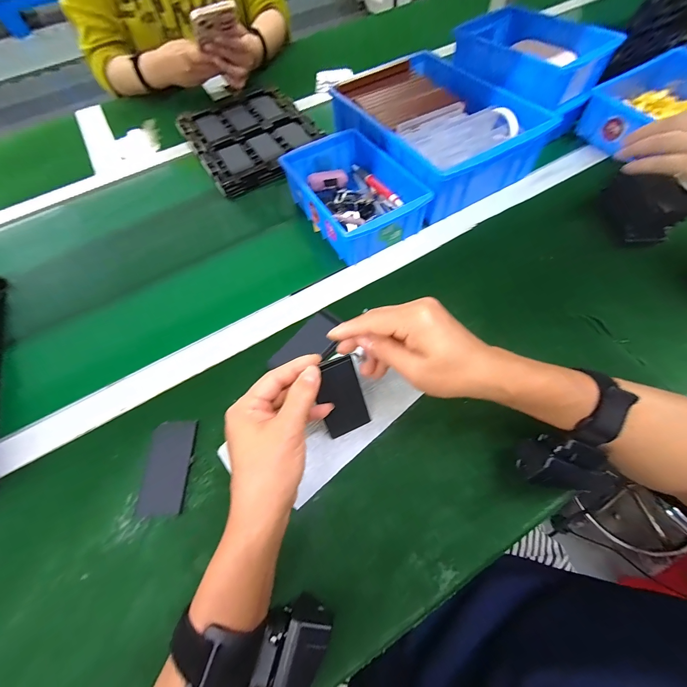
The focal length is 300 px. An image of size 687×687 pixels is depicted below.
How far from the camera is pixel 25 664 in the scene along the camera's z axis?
0.783ft

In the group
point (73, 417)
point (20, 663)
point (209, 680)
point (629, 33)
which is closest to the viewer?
point (209, 680)

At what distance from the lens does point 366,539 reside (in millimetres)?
264

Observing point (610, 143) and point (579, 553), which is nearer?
point (610, 143)

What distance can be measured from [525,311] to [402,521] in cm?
31.0

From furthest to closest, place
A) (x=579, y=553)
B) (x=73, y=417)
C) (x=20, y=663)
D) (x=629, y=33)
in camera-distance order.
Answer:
(x=579, y=553) → (x=629, y=33) → (x=73, y=417) → (x=20, y=663)

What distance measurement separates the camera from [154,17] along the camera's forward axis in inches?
24.90

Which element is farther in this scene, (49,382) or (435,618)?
(49,382)

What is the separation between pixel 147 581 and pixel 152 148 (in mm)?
685

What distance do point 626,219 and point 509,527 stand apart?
1.326 ft

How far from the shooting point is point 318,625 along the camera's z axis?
20.5 centimetres

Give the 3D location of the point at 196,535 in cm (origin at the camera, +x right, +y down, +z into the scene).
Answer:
(-13.6, 17.8, 28.1)

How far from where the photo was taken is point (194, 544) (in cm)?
27.7

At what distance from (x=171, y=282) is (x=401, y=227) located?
0.393 m

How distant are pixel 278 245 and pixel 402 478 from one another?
45.4cm

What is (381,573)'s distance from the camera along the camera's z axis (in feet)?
0.826

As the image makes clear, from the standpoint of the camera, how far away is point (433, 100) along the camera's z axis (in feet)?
1.589

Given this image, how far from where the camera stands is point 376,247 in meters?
0.409

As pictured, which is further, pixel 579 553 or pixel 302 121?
pixel 579 553

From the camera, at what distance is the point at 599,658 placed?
21.4cm

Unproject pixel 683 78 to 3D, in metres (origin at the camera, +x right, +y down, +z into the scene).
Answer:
(0.552, -0.431, 0.493)

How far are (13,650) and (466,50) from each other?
0.848 m

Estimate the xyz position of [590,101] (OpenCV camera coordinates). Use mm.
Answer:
(377, -367, 462)
